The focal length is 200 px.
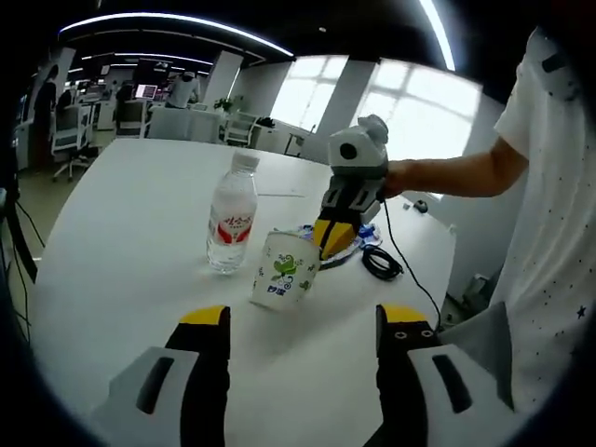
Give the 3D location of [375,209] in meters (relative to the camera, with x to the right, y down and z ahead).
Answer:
(0.092, -0.014, 0.237)

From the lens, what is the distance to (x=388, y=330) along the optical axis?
0.258 feet

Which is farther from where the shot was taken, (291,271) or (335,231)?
(335,231)

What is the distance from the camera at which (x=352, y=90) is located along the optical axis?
2667 mm

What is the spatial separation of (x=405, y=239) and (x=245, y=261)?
646 millimetres

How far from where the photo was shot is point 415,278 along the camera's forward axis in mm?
462

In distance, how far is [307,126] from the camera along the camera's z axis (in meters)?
3.533

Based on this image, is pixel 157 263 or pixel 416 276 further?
pixel 416 276

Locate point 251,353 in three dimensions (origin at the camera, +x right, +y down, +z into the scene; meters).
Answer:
(-0.059, 0.151, 0.181)

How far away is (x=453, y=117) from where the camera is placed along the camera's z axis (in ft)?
5.534

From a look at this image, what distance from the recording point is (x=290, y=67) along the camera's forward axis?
3.733 meters

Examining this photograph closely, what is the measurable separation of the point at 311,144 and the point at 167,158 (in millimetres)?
1462

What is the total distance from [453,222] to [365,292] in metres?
2.289

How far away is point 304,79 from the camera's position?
11.365 feet

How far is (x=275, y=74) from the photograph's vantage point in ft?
13.491

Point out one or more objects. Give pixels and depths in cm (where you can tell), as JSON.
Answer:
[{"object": "white table", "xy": [140, 234], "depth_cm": 24.8}, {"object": "white paper cup", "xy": [282, 271], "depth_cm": 18.9}, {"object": "black cable", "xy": [379, 262]}, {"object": "blue-and-white packet", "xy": [368, 234], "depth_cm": 56.7}, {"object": "clear water bottle", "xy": [230, 216]}]

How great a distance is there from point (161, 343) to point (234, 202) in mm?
187

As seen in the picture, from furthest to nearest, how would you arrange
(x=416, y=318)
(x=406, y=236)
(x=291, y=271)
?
(x=406, y=236)
(x=291, y=271)
(x=416, y=318)
